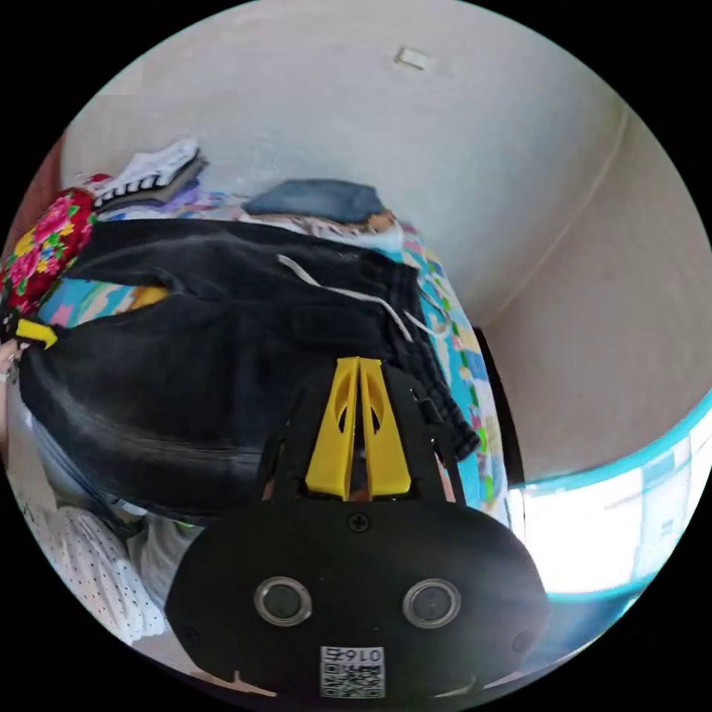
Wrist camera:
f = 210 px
Along the viewing direction, how far away is the spot at (x=498, y=296)?
A: 1626 mm
B: 4692 mm
C: 957 mm
D: 2762 mm
A
Camera-to-spot at (x=382, y=329) range?
A: 103 mm
B: 490 mm
C: 225 mm
B
From the camera's point of view, is the spot at (x=252, y=340) or the spot at (x=511, y=390) farther away?
A: the spot at (x=252, y=340)
B: the spot at (x=511, y=390)
B
Camera distance of the spot at (x=500, y=475)?
A: 217 mm
B: 391 mm
B
What's the distance from my viewpoint to the spot at (x=456, y=236)?
A: 479 mm
B: 755 mm
C: 1190 mm
C
What's the z-distance of the spot at (x=195, y=449) from the camera?
A: 249 mm
B: 119 mm
A
